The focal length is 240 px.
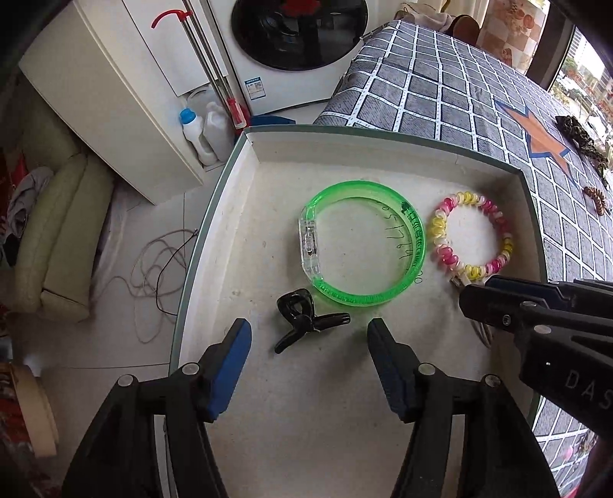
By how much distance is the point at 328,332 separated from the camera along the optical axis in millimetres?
129

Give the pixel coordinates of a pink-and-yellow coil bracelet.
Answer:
[505, 245]

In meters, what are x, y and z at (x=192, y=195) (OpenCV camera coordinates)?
(-0.490, -0.280, 0.883)

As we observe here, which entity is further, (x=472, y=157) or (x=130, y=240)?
(x=130, y=240)

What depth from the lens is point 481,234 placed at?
0.442 ft

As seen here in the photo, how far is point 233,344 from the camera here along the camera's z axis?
0.090 meters

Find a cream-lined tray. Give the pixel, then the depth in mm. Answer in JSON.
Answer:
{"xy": [267, 214], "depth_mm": 158}

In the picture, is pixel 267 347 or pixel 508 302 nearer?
pixel 508 302

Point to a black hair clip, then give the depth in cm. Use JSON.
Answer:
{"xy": [302, 320], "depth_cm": 11.6}

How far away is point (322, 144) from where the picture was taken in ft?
0.491

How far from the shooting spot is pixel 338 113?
0.180m

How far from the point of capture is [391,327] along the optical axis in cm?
12.5

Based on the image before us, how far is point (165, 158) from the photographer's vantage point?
68.9cm

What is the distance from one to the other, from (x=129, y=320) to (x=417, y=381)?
1053 millimetres

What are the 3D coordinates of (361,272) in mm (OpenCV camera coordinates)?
(31, 6, 137)

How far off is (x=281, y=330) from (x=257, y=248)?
55 millimetres

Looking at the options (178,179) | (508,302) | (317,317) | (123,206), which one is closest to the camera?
(508,302)

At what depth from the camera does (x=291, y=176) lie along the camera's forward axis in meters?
0.165

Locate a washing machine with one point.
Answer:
(299, 34)

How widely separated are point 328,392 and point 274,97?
109.6cm

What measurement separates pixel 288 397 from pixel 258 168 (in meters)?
0.161

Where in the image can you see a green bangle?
(415,245)
